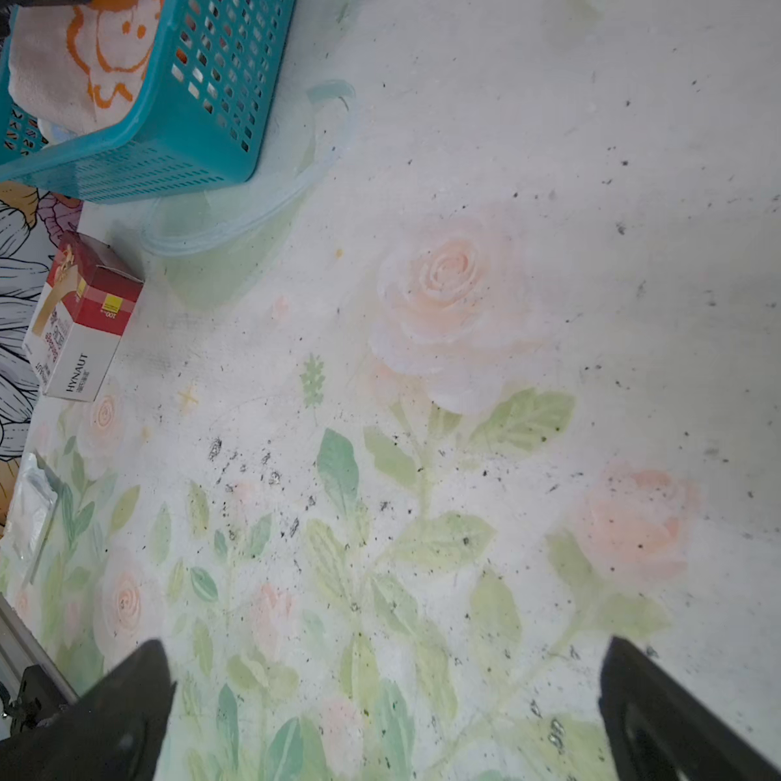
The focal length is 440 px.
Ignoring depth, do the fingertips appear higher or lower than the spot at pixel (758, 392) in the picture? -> lower
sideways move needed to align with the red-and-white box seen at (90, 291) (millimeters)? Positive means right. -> -268
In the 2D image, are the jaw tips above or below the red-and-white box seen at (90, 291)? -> below
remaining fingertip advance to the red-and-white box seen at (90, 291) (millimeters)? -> 352
